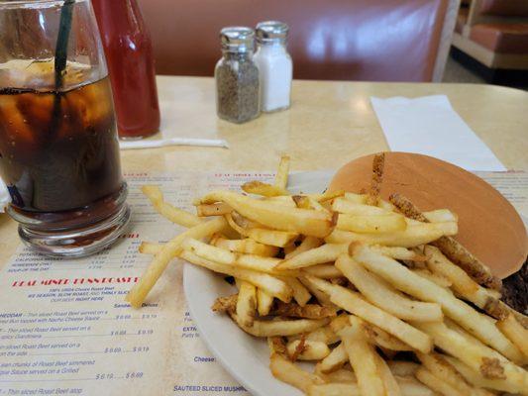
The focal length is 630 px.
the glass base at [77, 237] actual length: 7.1 cm.
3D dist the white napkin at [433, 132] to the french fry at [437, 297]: 28.5 cm.
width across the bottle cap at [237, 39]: 3.0 cm.
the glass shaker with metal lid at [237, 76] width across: 4.0 cm.
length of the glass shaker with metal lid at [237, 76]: 9.0 cm.
